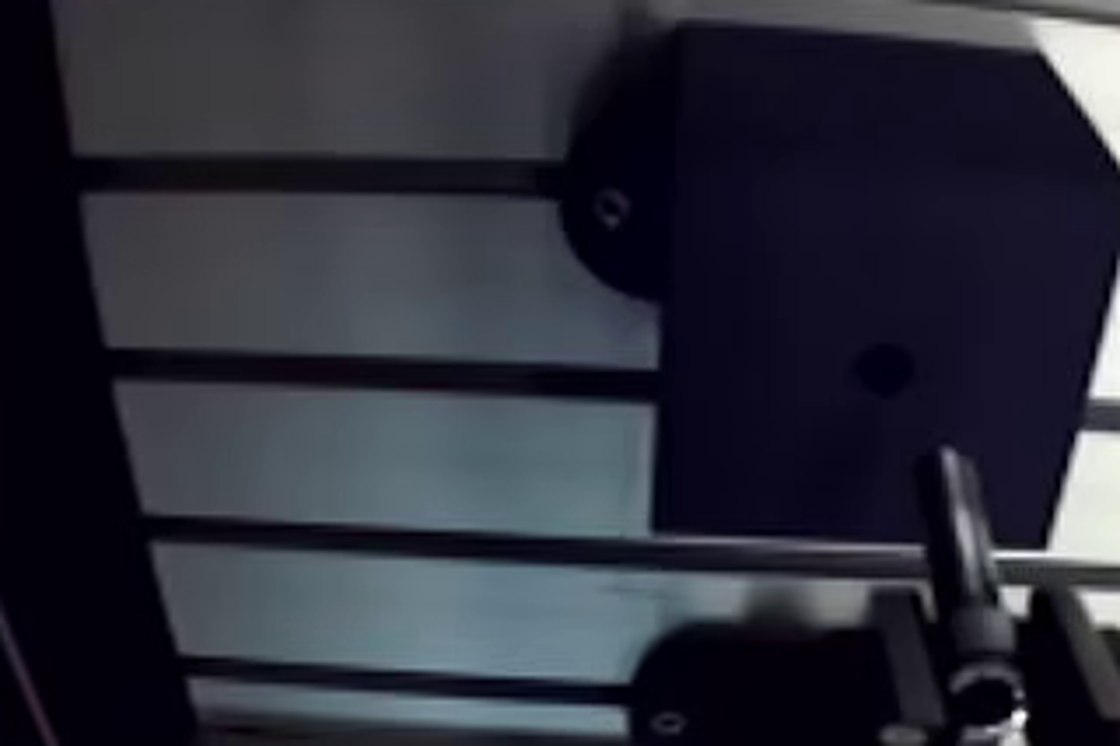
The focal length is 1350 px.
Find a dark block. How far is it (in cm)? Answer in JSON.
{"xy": [883, 278], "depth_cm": 21.2}
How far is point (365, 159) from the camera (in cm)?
27.4
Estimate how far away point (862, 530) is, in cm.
24.3
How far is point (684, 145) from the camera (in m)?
0.204
